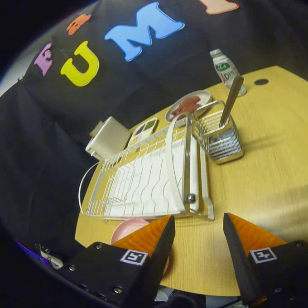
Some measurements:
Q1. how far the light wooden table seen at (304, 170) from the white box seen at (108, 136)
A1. approx 28.0 inches

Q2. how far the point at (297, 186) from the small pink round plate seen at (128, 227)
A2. approx 14.1 inches

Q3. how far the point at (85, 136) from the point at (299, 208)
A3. approx 49.9 inches

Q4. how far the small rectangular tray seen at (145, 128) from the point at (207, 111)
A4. approx 13.0 inches

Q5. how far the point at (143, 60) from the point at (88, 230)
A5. approx 35.4 inches

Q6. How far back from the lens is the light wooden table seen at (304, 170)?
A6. It's about 5.2 inches away.

